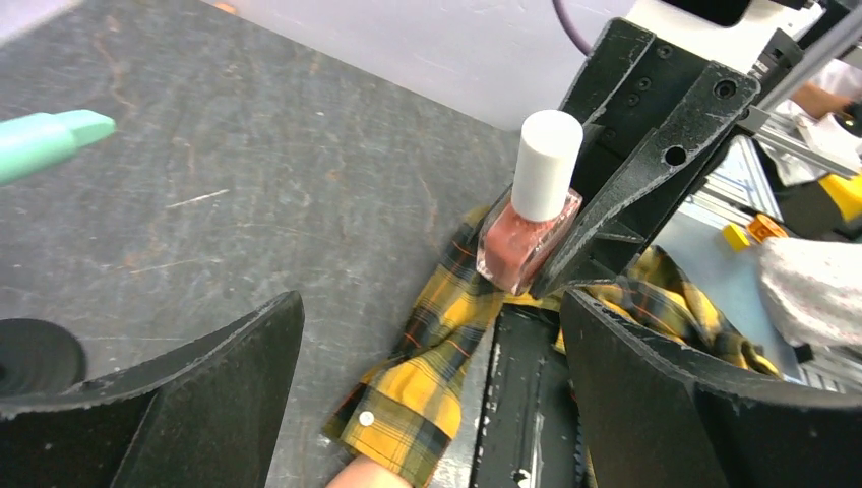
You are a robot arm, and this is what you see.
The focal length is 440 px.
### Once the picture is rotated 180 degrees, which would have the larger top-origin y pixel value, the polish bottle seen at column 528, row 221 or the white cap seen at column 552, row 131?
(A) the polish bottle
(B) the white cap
B

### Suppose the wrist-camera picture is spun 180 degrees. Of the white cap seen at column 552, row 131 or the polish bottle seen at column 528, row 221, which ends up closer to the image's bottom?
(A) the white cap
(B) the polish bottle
A

